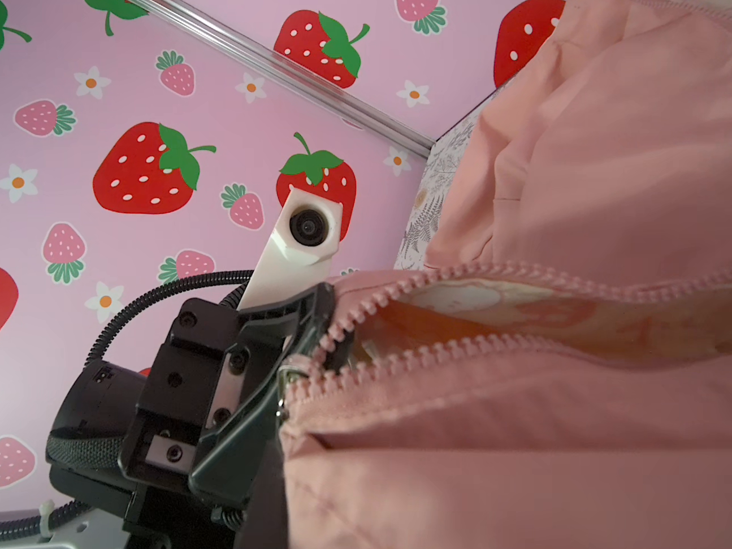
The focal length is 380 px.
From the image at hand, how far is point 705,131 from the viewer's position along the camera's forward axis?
0.234m

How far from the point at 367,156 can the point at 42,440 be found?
2.422 feet

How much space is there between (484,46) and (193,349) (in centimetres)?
62.3

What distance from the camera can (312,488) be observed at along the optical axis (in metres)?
0.072

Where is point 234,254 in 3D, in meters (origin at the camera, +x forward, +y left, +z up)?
(0.664, 0.244, 0.034)

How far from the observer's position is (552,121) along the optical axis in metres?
0.339

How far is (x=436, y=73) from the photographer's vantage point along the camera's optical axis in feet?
2.195

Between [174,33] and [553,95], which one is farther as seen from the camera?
[174,33]

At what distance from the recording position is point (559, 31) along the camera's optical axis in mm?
361

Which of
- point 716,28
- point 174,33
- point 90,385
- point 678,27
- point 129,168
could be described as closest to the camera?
point 90,385

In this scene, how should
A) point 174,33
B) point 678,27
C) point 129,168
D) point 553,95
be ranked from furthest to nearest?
1. point 174,33
2. point 129,168
3. point 553,95
4. point 678,27

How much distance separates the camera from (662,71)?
10.57 inches

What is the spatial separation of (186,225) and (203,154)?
134mm

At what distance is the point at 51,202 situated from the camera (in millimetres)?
552

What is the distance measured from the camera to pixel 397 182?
81.6 centimetres

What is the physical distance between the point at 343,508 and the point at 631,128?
0.929 feet

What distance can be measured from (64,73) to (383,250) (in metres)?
0.679

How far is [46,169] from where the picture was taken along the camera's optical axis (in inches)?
21.77

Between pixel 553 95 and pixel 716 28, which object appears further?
pixel 553 95

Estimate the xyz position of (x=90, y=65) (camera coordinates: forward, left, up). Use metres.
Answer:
(0.600, 0.512, 0.365)

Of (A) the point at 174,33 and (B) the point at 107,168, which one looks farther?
(A) the point at 174,33

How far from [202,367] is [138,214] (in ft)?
1.901

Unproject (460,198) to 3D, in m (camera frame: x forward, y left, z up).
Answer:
(0.438, -0.098, 0.080)
